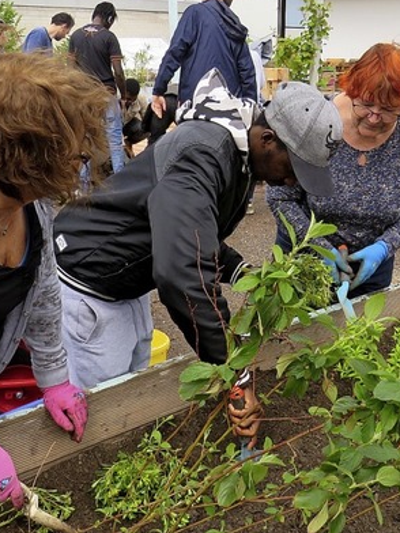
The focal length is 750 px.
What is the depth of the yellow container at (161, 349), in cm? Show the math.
Opposite edges: (157, 329), (155, 365)
Actual size ≈ 14.8 cm
Size in pixels = √((157 - 155)² + (365 - 329)²) = 36 px
Distance from the camera = focal length × actual size / size in pixels = 750 × 14.8 / 36 = 308.3 cm
